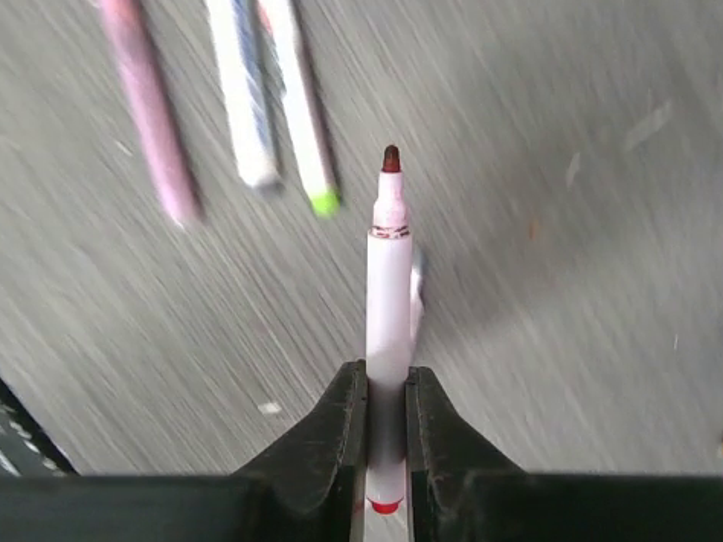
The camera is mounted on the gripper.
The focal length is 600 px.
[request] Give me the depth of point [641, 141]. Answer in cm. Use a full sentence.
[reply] The distance from the camera to point [641, 141] is 19.0 cm.
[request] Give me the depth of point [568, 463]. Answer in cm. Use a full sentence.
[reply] The distance from the camera to point [568, 463] is 22.2 cm.
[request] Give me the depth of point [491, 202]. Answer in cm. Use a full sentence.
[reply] The distance from the camera to point [491, 202] is 20.3 cm.
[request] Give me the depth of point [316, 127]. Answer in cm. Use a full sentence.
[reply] The distance from the camera to point [316, 127] is 20.1 cm.
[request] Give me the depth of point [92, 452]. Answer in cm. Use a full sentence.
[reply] The distance from the camera to point [92, 452] is 25.8 cm.
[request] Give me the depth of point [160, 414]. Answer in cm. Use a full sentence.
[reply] The distance from the camera to point [160, 414] is 24.7 cm.
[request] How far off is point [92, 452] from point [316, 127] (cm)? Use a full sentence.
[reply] The distance separating point [316, 127] and point [92, 452] is roughly 17.1 cm.
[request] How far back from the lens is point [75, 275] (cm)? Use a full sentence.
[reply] From the viewpoint of this photo, point [75, 275] is 23.8 cm away.
